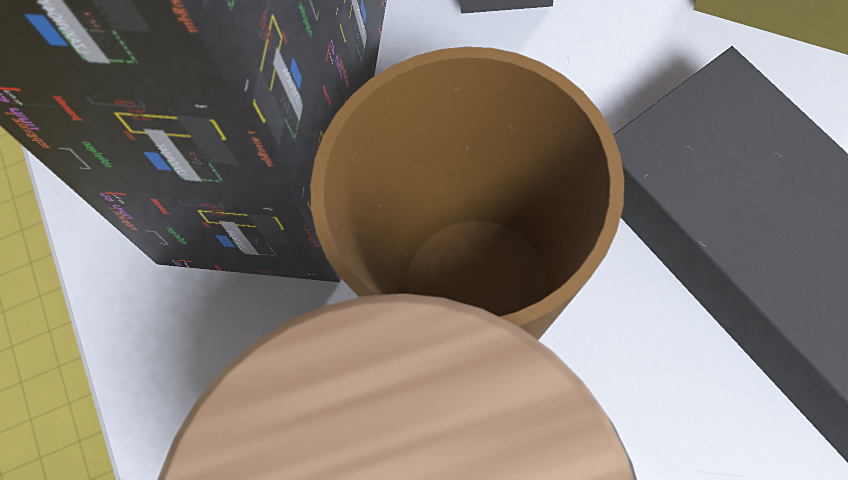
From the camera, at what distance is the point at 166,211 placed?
0.796ft

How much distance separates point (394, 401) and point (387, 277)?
11.5 centimetres

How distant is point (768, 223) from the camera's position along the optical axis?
0.816 feet

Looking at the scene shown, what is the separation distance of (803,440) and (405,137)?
0.142 m

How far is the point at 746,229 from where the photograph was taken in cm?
24.9

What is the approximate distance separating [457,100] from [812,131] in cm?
10.5

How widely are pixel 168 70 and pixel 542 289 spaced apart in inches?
5.69

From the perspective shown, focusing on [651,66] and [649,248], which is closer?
[649,248]

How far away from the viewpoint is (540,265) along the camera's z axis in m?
0.279

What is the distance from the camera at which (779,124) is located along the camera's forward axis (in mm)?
259

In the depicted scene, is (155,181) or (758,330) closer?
(155,181)

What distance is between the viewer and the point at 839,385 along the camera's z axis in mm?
232

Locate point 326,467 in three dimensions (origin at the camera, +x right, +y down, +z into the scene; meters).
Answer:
(-0.015, 0.035, 0.141)

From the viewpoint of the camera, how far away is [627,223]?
0.931 feet

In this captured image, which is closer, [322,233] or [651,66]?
[322,233]

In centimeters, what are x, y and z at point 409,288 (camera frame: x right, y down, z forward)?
(-0.4, 1.5, 28.0)

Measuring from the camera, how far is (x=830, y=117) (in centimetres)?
29.2
